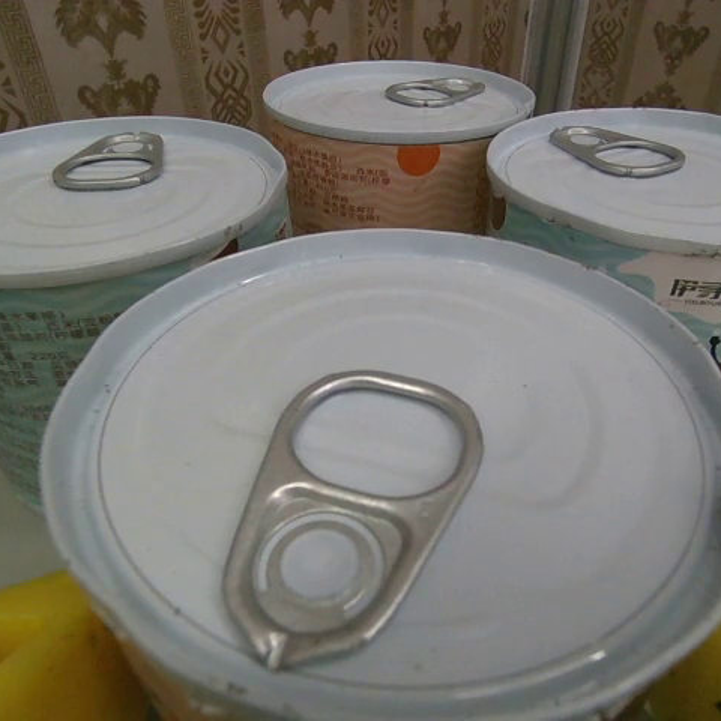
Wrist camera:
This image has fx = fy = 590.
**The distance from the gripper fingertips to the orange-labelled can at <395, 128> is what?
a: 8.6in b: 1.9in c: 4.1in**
c

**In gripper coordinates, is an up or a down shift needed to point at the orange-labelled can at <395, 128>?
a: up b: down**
a

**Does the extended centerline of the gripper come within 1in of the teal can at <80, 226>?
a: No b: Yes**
a

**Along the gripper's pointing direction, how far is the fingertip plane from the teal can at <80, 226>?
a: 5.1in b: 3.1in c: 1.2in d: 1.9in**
c

